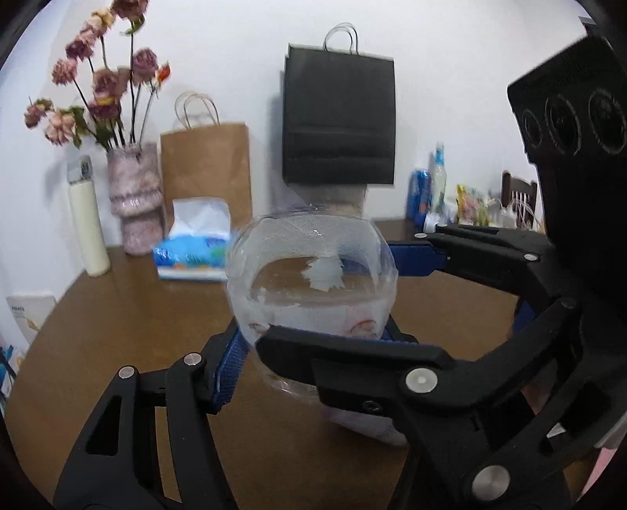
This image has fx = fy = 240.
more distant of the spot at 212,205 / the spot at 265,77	the spot at 265,77
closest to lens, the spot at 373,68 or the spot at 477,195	the spot at 373,68
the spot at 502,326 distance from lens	0.258 metres
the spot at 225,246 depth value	0.362 metres
